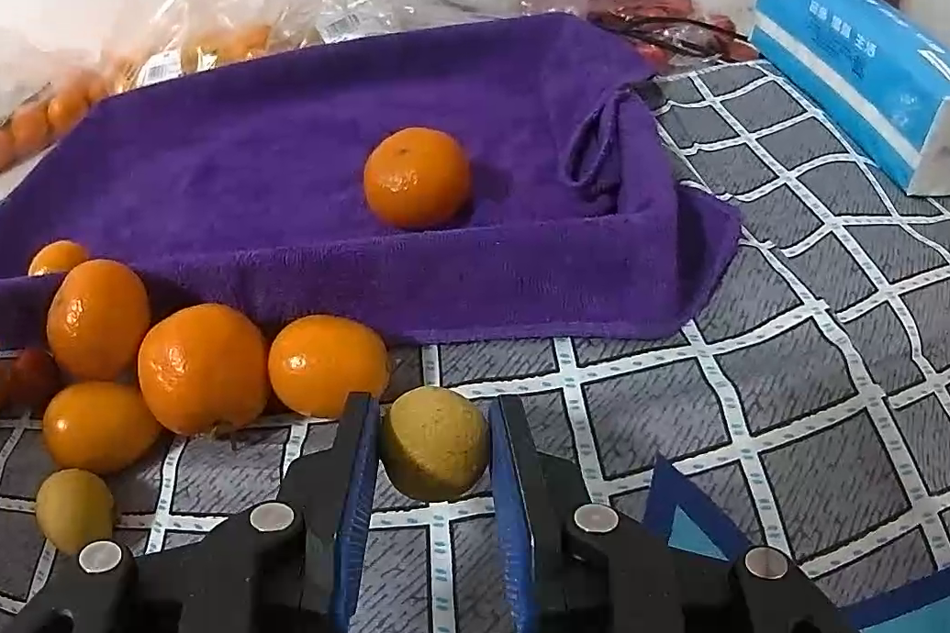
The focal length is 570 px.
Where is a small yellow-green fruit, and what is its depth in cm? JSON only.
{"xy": [435, 435], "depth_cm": 10.8}
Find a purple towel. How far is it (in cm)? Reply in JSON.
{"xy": [221, 183], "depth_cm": 28.1}
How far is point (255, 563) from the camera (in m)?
0.066
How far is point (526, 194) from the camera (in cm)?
23.0
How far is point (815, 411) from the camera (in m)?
0.129
